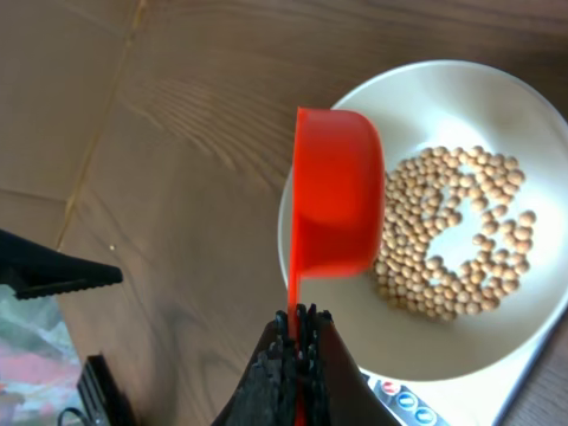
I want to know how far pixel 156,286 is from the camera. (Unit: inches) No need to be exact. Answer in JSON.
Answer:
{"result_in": 22}
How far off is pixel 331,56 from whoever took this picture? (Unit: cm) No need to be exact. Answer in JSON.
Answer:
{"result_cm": 39}
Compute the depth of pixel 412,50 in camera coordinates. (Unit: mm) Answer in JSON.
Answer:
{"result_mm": 329}
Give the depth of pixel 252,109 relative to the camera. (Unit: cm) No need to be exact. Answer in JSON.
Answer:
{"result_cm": 47}
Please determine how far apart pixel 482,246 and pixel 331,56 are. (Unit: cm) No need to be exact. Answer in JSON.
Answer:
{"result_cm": 26}
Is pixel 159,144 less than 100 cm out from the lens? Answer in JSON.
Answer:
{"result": true}
